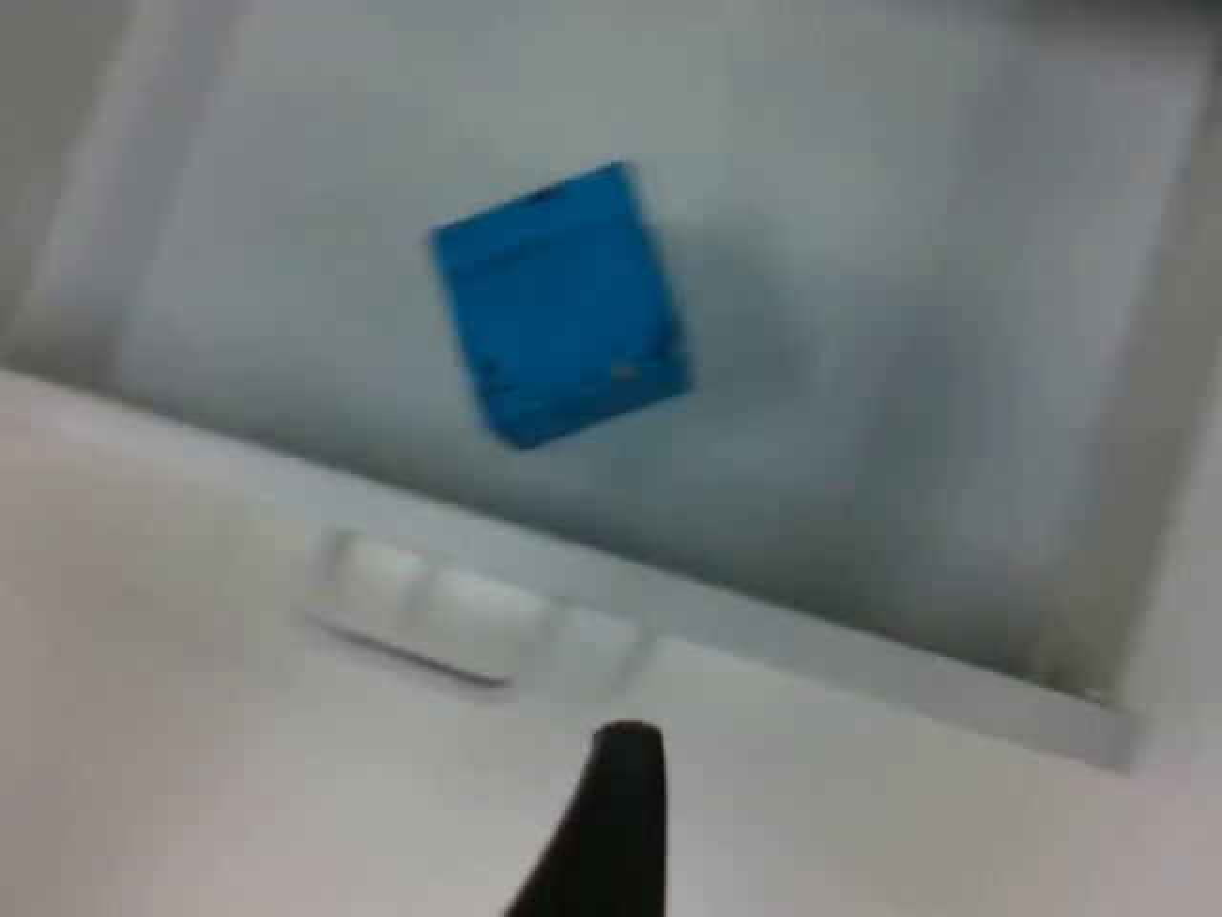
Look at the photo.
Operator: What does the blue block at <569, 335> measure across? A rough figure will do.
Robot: Around 0.05 m across.
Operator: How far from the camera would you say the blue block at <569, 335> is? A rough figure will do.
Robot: Roughly 0.28 m from the viewpoint.
